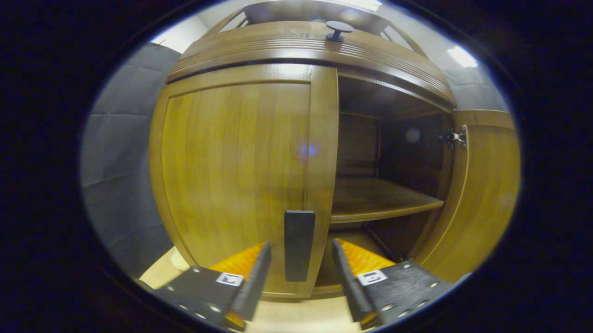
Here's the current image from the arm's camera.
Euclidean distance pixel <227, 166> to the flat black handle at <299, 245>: 12.4 cm
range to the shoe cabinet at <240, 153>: 15.2 cm
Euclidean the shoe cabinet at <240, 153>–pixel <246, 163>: 1.4 cm
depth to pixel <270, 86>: 13.9 cm
